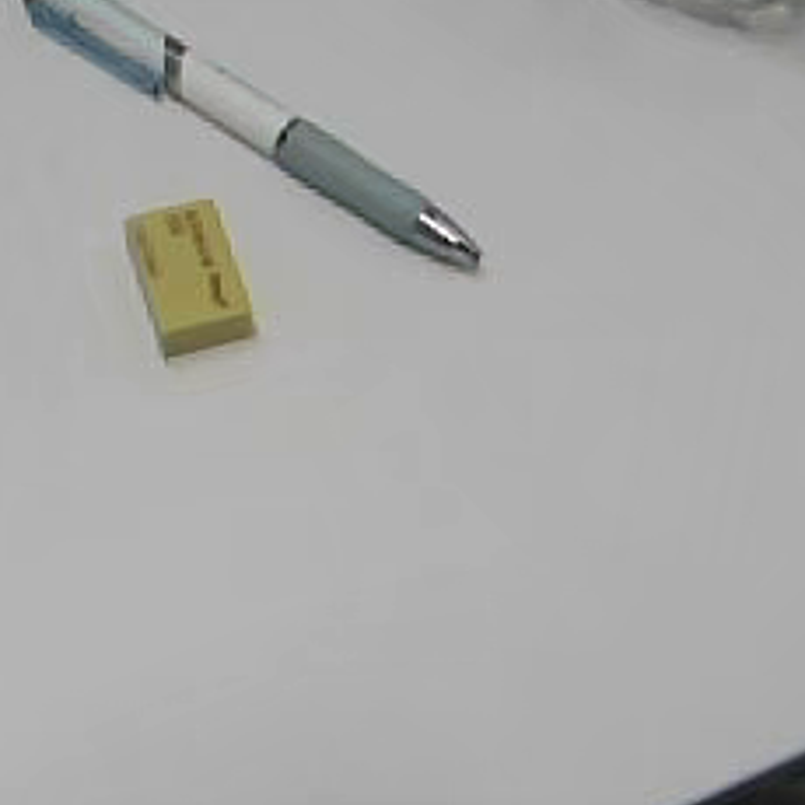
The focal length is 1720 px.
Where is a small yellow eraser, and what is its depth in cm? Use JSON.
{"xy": [180, 246], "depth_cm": 38.3}
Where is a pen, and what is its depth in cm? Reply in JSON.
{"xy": [134, 50], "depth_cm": 41.4}
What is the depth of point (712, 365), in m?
0.386
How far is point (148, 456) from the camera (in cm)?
37.1
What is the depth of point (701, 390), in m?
0.383
